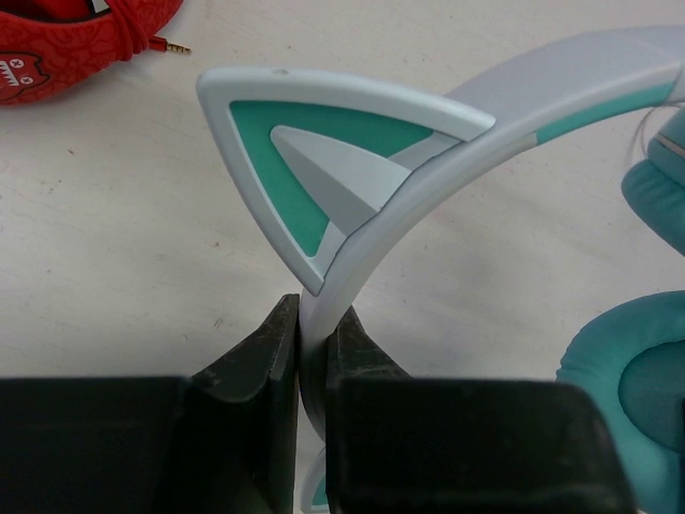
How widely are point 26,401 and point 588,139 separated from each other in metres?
0.379

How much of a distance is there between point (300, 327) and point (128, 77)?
216mm

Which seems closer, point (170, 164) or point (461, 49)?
point (170, 164)

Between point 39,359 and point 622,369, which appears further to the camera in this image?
point 39,359

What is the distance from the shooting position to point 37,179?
227 millimetres

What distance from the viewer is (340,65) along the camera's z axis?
0.280 m

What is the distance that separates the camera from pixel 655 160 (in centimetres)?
10.5

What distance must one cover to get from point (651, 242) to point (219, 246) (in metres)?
0.324

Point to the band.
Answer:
[557,80]

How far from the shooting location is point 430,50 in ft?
0.981

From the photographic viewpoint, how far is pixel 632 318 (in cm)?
15.9

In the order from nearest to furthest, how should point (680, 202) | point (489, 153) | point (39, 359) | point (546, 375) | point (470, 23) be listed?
1. point (489, 153)
2. point (680, 202)
3. point (39, 359)
4. point (546, 375)
5. point (470, 23)

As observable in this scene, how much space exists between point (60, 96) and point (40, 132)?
0.024 metres

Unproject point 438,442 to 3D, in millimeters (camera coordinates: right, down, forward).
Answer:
(8, 14, 33)

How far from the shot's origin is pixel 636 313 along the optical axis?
15.9cm

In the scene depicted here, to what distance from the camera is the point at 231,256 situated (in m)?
0.247

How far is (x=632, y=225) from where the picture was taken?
32.2 cm

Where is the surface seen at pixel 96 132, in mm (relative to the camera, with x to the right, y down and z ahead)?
(-136, -74, 238)
